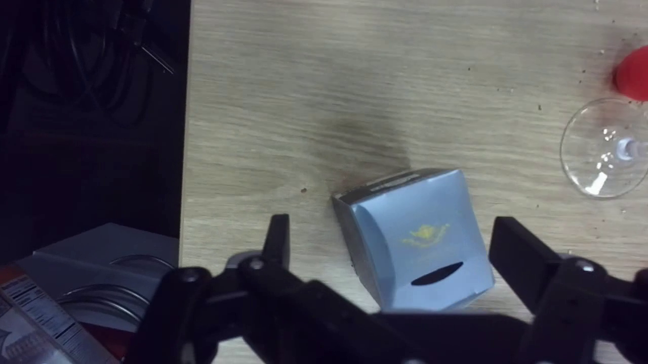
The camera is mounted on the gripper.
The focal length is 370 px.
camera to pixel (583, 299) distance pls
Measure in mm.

93 mm.

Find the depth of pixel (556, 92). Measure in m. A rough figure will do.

0.28 m.

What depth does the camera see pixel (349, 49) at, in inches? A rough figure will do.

10 in.

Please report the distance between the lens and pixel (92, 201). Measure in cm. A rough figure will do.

93 cm.

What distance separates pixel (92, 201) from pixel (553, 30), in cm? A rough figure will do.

100 cm.

